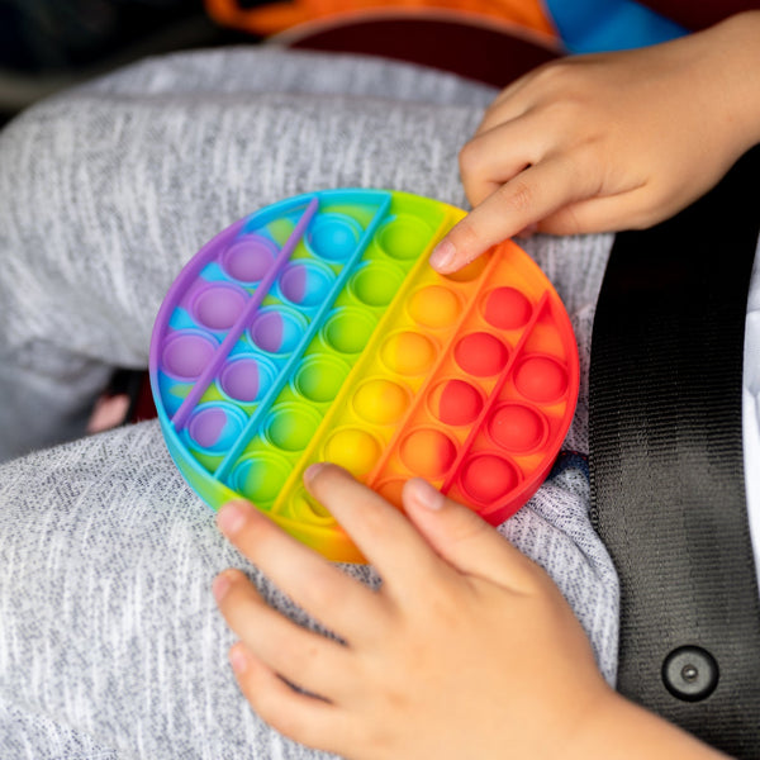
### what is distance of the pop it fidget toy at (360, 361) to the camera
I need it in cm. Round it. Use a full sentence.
The camera sees the pop it fidget toy at (360, 361) at a depth of 38cm.

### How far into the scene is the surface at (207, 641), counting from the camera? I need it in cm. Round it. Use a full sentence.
The range from the camera to the surface at (207, 641) is 35cm.

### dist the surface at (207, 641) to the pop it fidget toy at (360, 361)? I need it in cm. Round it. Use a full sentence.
The straight-line distance between the surface at (207, 641) and the pop it fidget toy at (360, 361) is 9cm.

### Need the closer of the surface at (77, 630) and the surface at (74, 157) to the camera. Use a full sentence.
Looking at the surface at (77, 630) and the surface at (74, 157), the camera sits closer to the surface at (77, 630).

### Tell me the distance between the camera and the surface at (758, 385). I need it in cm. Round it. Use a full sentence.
The surface at (758, 385) lies at roughly 37cm from the camera.

